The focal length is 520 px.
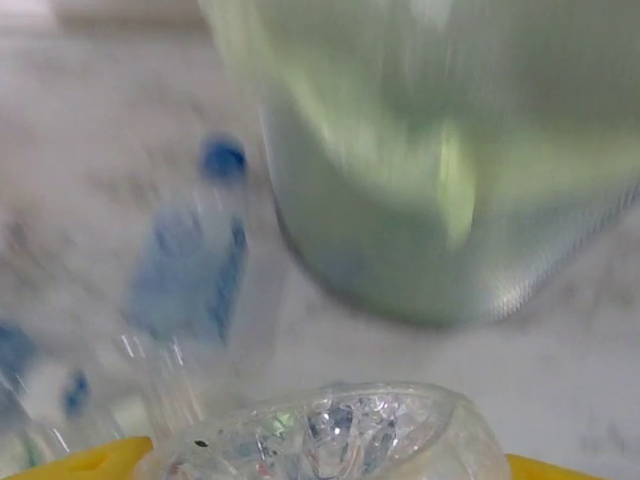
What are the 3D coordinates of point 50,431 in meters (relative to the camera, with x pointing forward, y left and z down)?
(0.254, 0.136, 0.097)

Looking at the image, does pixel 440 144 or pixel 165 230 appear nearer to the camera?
pixel 440 144

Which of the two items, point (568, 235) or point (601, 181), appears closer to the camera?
point (601, 181)

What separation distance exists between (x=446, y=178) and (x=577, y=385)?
0.235m

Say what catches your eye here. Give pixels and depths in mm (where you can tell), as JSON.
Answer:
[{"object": "bin", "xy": [451, 218], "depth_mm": 186}, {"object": "crushed clear bottle", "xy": [317, 462]}]

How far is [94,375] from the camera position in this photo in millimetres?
322

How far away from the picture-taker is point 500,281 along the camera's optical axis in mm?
276

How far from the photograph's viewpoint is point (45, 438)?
9.77 inches

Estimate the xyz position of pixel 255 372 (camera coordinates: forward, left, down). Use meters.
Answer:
(0.326, 0.041, 0.085)

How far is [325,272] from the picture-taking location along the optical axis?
32.6 cm

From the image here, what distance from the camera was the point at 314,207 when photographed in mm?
273

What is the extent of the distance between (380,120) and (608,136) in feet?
0.212

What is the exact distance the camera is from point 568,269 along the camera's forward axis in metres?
0.374

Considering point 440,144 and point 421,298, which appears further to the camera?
point 421,298

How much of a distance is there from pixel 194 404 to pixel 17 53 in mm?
361

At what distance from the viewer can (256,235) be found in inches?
14.91

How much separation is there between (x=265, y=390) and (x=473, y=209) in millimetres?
198

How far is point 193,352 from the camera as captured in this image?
331 mm
